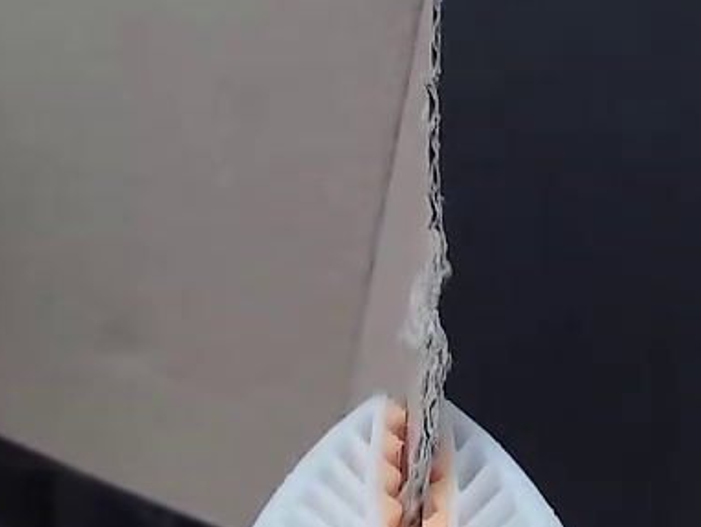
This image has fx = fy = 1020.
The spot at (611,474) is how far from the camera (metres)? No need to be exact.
0.28m
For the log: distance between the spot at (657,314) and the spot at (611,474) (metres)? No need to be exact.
0.05m
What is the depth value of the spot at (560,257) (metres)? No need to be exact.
0.29m
